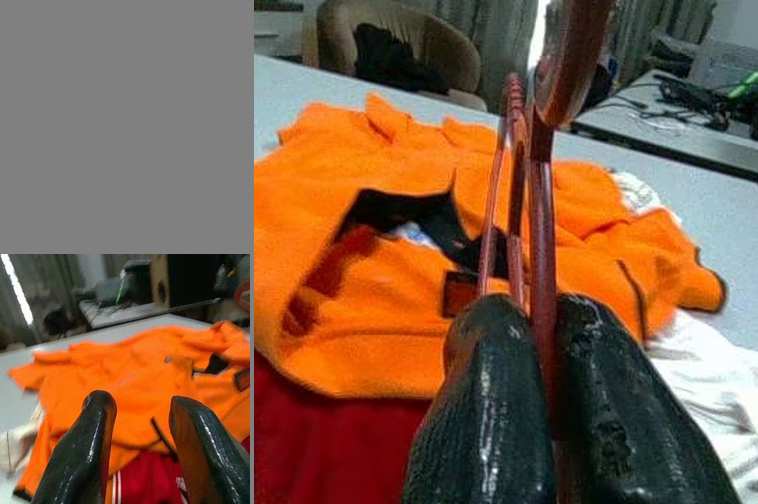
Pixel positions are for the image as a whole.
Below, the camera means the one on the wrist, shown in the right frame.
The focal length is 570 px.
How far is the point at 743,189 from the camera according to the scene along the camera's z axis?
82.5 centimetres

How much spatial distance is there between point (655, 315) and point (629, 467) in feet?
0.94

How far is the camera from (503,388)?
0.07 m

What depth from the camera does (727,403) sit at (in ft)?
0.98

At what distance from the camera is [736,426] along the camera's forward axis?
11.39 inches

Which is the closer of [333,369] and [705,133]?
[333,369]

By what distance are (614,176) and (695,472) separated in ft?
1.69

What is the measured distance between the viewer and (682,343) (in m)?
0.34

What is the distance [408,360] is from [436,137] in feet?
1.21

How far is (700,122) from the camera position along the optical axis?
126.8 cm

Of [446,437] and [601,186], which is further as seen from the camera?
[601,186]

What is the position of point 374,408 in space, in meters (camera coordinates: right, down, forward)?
(-0.061, 0.072, 0.257)

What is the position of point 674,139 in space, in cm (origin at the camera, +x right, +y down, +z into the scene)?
(30.6, -20.4, 103.9)

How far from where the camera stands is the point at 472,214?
37.8 cm

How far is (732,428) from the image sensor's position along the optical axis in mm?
289

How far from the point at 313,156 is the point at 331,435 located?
305 mm

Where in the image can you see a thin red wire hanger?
[530,156]

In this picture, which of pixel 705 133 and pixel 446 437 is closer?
pixel 446 437
